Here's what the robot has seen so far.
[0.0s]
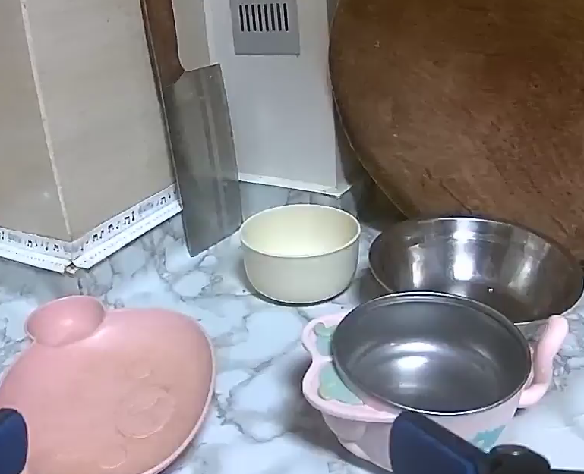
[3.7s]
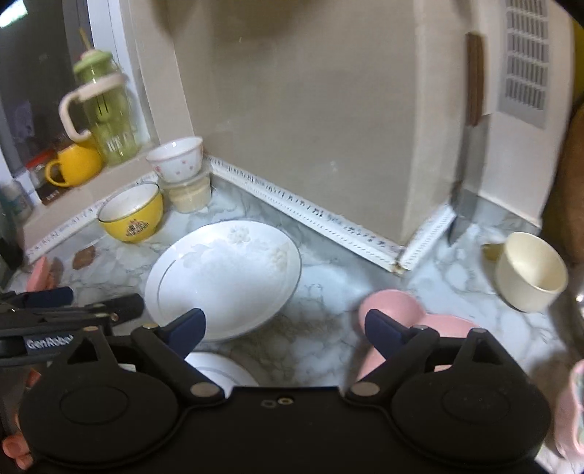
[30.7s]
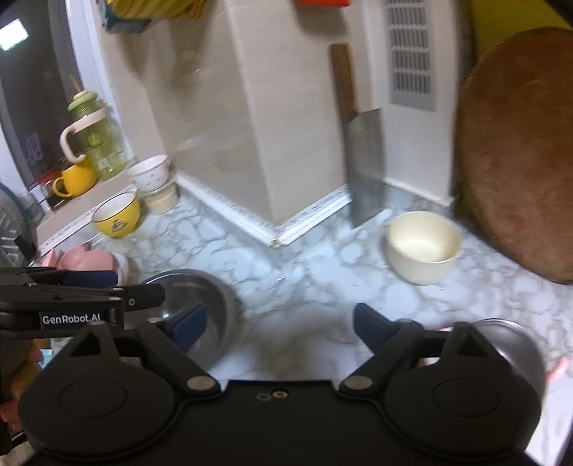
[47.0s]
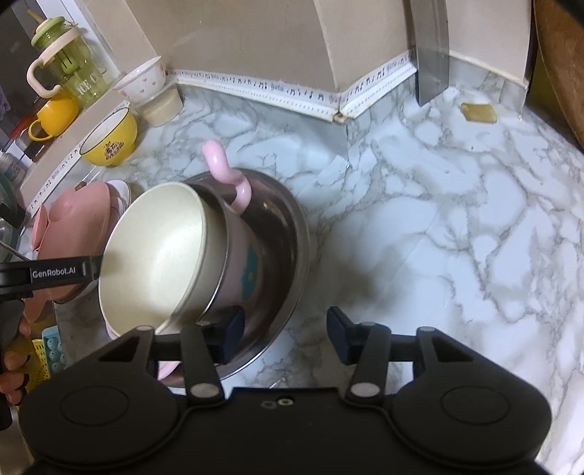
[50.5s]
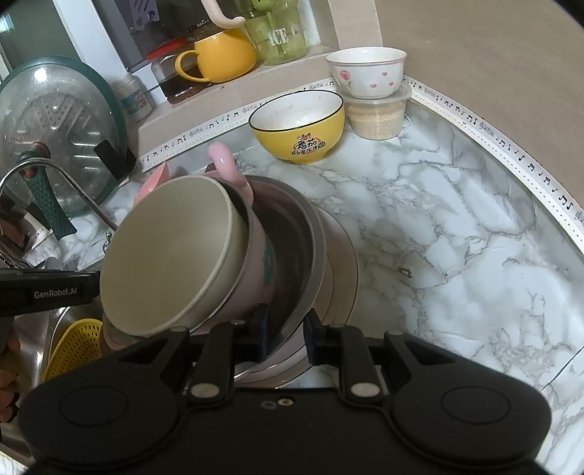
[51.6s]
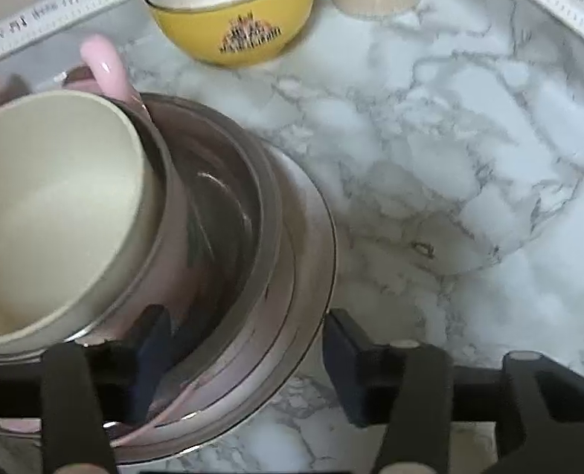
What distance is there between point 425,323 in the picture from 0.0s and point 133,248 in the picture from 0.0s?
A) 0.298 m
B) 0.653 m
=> A
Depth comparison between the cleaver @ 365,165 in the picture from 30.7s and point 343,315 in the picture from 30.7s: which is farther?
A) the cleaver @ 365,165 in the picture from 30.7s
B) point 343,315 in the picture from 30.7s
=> A
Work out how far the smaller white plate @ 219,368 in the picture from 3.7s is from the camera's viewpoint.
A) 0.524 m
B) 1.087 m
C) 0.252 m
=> C
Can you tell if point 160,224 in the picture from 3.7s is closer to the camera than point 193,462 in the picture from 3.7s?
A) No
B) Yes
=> A
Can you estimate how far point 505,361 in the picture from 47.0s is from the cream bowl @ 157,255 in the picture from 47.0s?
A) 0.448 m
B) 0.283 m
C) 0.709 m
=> B
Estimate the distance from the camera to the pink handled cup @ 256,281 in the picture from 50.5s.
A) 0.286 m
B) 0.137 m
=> B
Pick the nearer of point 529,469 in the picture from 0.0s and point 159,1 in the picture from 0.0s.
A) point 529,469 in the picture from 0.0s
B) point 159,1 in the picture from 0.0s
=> A
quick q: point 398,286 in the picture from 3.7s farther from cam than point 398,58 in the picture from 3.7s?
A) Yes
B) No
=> A
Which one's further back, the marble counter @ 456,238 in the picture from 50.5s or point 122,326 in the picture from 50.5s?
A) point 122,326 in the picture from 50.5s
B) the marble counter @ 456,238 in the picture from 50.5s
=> B
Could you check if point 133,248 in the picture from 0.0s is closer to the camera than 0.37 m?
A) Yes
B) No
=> B
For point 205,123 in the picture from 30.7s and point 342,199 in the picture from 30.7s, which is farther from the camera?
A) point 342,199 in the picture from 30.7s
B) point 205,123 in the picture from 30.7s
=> A
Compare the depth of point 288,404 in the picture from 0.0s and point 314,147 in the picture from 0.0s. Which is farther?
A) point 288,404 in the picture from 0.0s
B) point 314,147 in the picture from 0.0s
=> B
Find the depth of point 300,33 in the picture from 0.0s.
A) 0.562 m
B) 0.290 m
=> A
